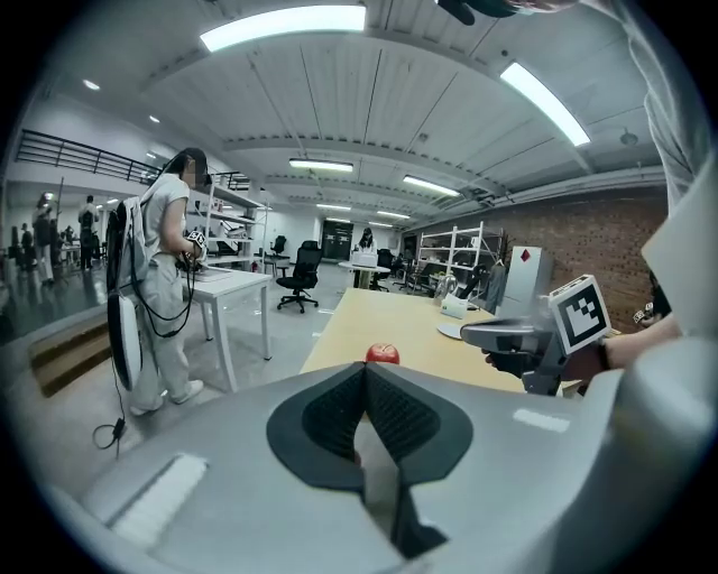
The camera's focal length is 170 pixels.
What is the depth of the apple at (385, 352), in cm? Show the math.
Physical size ≈ 7.2 cm
Opposite edges: (366, 351), (399, 354)
Size in pixels = √((399 - 366)² + (354 - 351)²) = 33 px
Depth = focal length × physical size / size in pixels = 170 × 7.2 / 33 = 37.1 cm
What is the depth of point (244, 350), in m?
1.39
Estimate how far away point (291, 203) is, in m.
5.33
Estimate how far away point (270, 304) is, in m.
2.60
